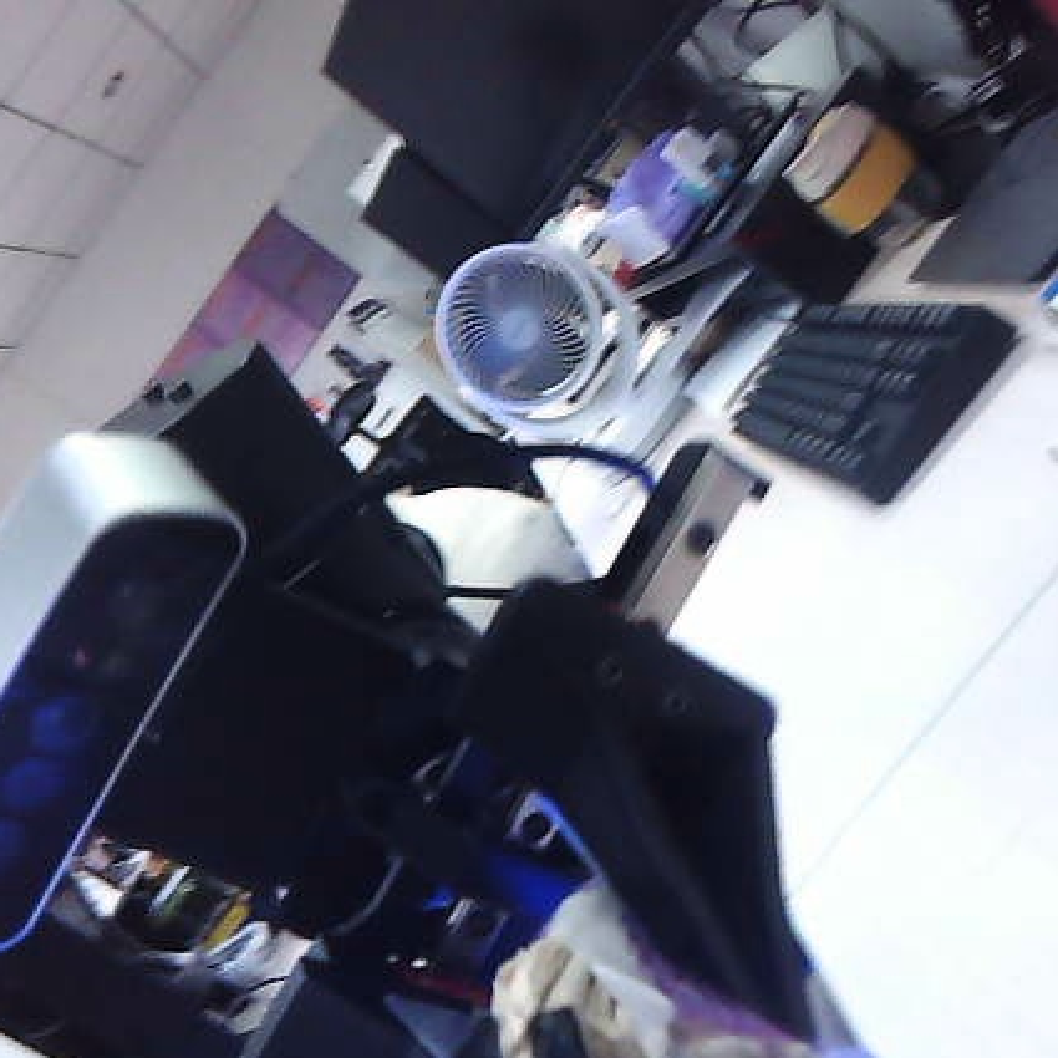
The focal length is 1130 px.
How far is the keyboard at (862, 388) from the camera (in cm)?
75.5
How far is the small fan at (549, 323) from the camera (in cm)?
137.3
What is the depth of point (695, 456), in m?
0.218
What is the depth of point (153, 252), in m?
5.325
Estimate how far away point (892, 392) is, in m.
0.735
